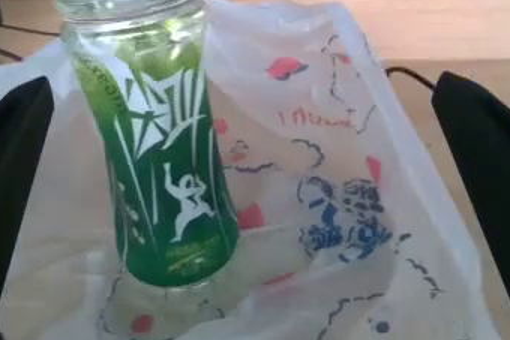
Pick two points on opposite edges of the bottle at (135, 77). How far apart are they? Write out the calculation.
Physical size ≈ 5.8 cm
Endpoints: (81, 86), (204, 68)
Size in pixels = sqrt((204 - 81)^2 + (86 - 68)^2) = 124 px
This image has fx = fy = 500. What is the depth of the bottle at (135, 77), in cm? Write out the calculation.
Depth = focal length * physical size / size in pixels = 500 * 5.8 / 124 = 23.4 cm
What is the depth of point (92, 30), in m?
0.212
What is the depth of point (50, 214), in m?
0.292
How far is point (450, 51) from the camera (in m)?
0.523
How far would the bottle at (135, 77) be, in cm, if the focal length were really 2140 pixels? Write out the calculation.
Depth = focal length * physical size / size in pixels = 2140 * 5.8 / 124 = 100.1 cm
